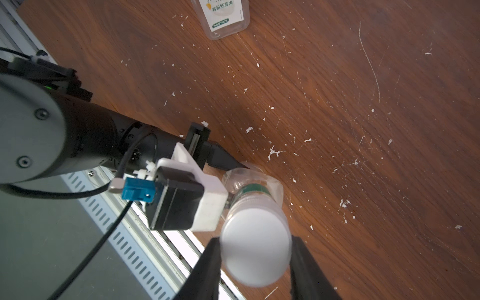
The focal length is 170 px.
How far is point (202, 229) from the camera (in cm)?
13.0
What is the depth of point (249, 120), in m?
0.305
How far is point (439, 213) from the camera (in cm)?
27.8
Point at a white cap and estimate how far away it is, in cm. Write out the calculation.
Position in the image: (255, 236)
Edge pixels: (220, 240), (291, 240)
Size in pixels = 291 - 220 = 71 px
Physical size ≈ 3.7 cm
Distance from the camera = focal length * physical size / size in pixels = 170 * 3.7 / 71 = 8.9 cm
